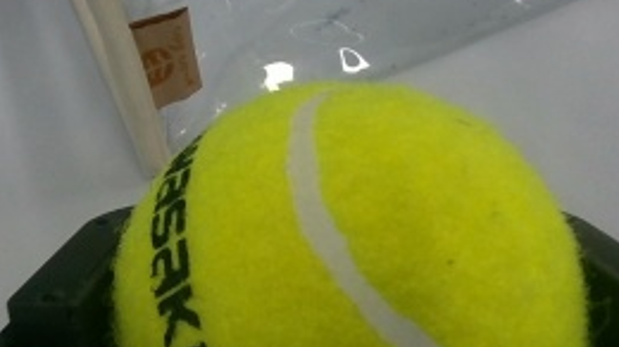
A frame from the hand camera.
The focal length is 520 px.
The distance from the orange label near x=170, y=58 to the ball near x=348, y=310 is twelve centimetres.
